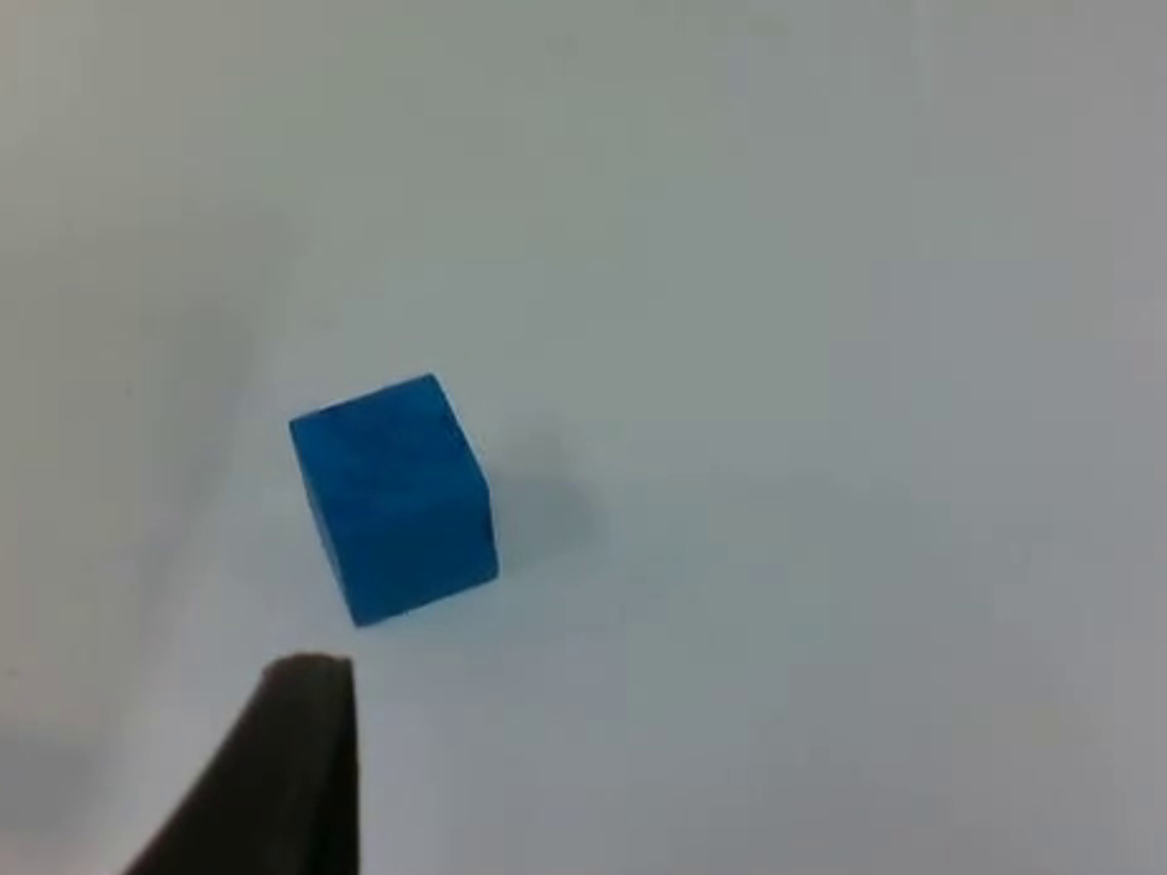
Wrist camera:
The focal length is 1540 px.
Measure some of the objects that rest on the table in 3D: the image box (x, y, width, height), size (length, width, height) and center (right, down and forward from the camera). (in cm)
1. blue cube: [289, 375, 211, 251]; [5.1, 5.0, 5.0]; [-6.0, 2.3, 48.3] cm

